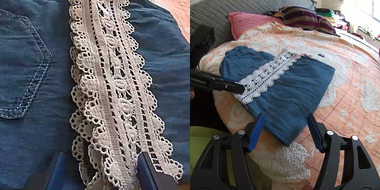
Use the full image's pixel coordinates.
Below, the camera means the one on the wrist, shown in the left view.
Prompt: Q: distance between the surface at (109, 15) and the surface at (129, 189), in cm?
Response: 15.2 centimeters.

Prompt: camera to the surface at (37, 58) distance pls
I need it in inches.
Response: 6.0 inches.

